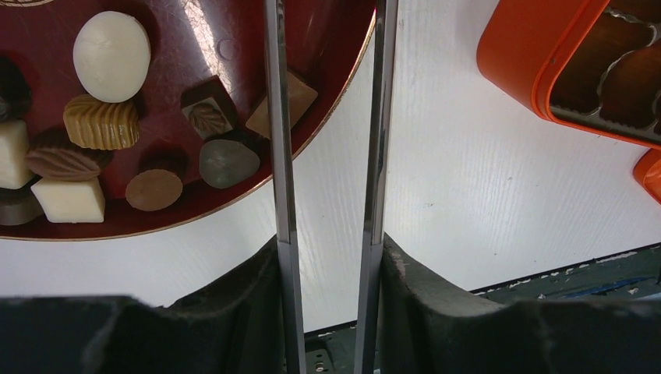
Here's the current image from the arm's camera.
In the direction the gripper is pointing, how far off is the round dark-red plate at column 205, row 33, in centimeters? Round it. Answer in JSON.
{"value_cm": 8}

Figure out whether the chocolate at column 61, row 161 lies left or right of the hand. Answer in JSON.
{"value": "left"}

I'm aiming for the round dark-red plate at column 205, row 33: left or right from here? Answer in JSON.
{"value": "left"}

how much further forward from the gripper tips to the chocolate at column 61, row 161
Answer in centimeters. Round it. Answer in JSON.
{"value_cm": 4}

